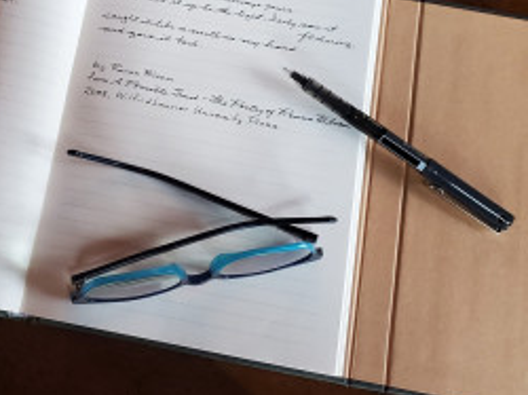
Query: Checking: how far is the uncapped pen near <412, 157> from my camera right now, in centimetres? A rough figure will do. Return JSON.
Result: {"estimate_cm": 48}
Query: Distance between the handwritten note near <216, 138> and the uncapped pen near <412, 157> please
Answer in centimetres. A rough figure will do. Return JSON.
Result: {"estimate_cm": 10}
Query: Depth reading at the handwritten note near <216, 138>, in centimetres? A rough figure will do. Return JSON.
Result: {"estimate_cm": 50}
